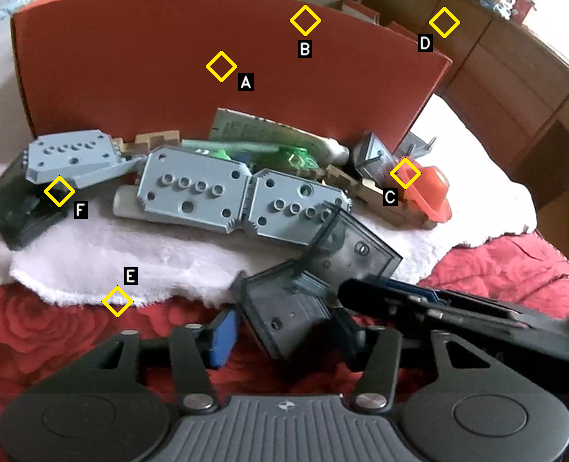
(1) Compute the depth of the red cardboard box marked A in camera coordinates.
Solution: 6.7 inches.
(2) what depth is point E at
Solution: 5.4 inches.
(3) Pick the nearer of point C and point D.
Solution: Point C.
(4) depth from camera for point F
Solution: 6.0 inches.
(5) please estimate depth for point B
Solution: 6.0 inches.
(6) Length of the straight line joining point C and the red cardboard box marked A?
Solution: 6.5 inches.
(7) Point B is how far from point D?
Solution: 61.3 inches.
